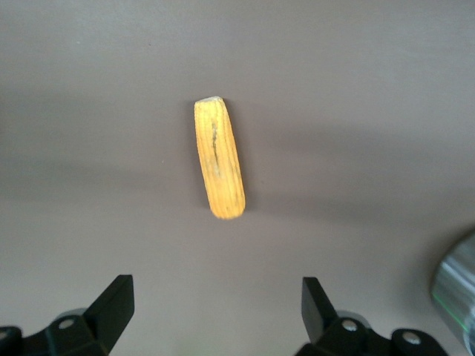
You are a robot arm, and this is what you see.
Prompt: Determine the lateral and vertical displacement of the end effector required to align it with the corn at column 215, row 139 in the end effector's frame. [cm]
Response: Left: 1.5 cm; up: 8.6 cm.

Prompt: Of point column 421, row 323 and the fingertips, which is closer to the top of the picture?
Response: The fingertips.

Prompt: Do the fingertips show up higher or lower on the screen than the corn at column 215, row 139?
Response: Lower.

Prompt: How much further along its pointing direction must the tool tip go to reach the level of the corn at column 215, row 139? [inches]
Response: 7.3 in.

